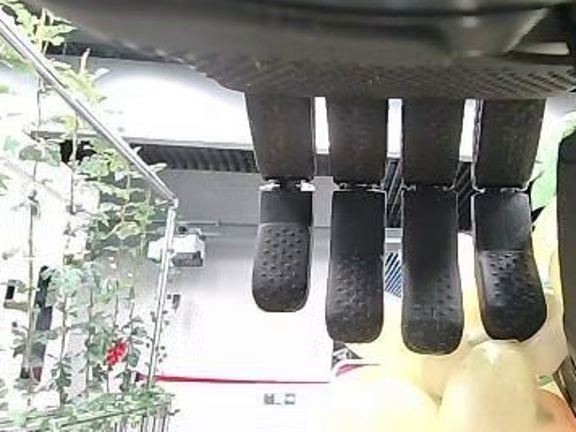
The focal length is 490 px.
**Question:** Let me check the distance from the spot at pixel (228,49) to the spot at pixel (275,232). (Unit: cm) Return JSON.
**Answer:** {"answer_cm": 7.5}

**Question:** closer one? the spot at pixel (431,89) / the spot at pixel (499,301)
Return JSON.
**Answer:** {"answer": "spot at pixel (431,89)"}

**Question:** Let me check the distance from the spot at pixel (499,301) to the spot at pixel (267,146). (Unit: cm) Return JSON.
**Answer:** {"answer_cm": 7.0}

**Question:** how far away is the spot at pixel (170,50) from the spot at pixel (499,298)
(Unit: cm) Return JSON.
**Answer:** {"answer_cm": 9.0}

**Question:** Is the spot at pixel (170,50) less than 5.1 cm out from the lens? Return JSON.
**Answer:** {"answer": false}

